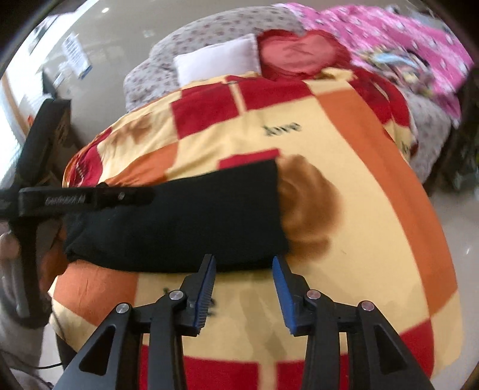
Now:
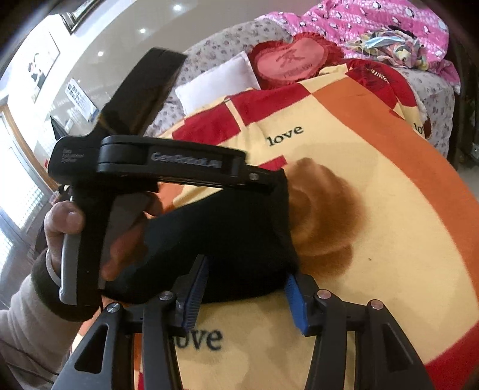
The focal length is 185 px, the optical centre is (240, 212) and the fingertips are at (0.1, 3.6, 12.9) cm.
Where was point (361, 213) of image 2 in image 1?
[341, 213]
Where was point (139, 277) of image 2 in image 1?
[132, 244]
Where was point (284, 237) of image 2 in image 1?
[275, 227]
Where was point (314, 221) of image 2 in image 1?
[300, 213]
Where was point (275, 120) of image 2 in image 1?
[276, 112]
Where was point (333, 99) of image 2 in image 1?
[334, 106]
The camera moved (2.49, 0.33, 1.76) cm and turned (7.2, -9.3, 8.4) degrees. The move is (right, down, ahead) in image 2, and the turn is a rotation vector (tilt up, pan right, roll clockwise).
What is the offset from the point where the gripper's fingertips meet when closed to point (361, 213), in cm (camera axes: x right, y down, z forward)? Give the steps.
In image 1: (341, 213)
Lens distortion: too large to triangulate
Estimated depth ≈ 11.9 cm
Right of the camera ≈ 9.2 cm
Down from the camera ≈ 0.0 cm
Offset = (right, down, depth) - fingertips = (9.2, 0.0, 11.9) - (0.1, 3.6, 12.9) = (9.1, -3.6, -1.0) cm
Between the fingers? no
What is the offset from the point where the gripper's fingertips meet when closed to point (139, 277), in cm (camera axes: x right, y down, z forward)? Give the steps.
In image 1: (132, 244)
Lens distortion: large, but it mostly cancels out here
With the camera's turn undone = (132, 244) rotated by (-7.2, 9.3, -8.4) degrees = (173, 278)
Parallax in x = 173 - 139 = 34 px
Pixels from centre = 173 - 240 = -67 px
Depth = (focal length * move right - pixels from centre * move ahead) / parallax = (185 * 2.49 - (-67) * 1.76) / 34 = (460.65 - (-117.92)) / 34 = 578.57 / 34 = 17.0 cm
Right of the camera ≈ -11.0 cm
Down from the camera ≈ 7.0 cm
Offset = (right, down, depth) - fingertips = (-11.0, 7.0, 17.0) - (0.1, 3.6, 12.9) = (-11.1, 3.4, 4.1) cm
Between the fingers? no
